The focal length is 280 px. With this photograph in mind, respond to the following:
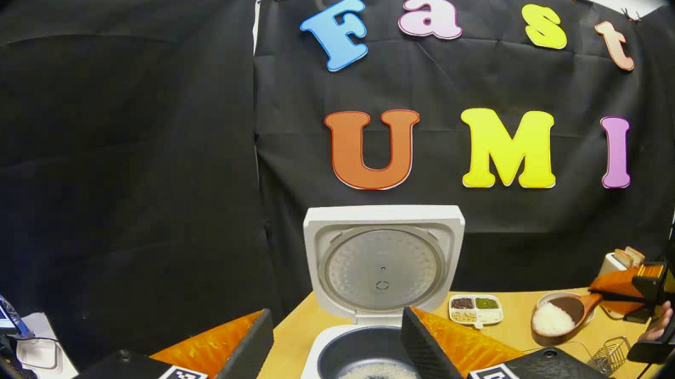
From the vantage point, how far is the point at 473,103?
758 millimetres

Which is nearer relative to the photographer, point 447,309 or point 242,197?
point 447,309

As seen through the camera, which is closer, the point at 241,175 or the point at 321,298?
the point at 321,298

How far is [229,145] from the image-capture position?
0.849 meters

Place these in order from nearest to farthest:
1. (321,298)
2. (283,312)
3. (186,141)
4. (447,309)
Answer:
1. (321,298)
2. (447,309)
3. (186,141)
4. (283,312)

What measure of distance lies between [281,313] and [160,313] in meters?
0.548

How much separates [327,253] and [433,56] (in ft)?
2.618

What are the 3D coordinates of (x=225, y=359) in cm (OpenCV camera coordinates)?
(-4.7, 7.9, 8.3)

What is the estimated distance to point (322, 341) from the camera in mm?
375

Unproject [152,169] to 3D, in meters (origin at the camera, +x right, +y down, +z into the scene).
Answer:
(-0.513, -0.067, 0.623)

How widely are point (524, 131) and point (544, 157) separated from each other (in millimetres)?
118

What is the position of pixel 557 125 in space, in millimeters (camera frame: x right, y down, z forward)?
(726, -250, 656)

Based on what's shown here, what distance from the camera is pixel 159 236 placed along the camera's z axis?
2.093 ft

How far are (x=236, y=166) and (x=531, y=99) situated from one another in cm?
103.6

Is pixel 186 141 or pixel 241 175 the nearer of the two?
pixel 186 141

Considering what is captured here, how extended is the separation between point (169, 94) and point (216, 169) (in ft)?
1.031

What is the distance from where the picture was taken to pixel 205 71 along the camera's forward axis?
0.733 metres

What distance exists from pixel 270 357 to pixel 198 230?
483 mm

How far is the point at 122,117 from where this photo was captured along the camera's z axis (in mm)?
526

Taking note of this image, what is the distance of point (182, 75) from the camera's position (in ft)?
2.186

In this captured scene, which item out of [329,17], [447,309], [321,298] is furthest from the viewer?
[329,17]

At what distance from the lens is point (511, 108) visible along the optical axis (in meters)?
0.714

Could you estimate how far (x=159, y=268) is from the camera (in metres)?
0.627
